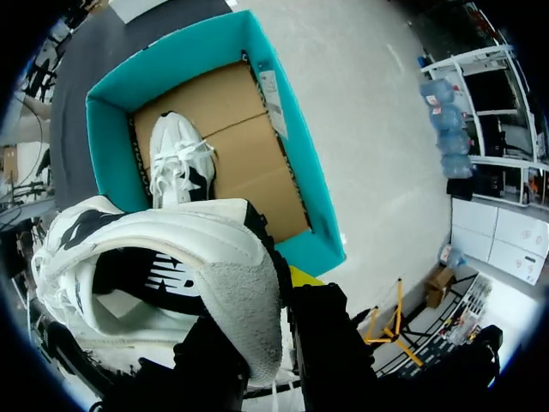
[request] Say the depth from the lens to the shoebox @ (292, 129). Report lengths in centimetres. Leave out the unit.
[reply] 22.9
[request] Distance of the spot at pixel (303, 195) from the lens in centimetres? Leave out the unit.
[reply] 31.4
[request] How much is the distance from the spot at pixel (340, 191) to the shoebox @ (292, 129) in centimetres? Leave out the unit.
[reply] 107.7
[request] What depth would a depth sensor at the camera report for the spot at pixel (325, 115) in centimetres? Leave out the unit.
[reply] 111.3
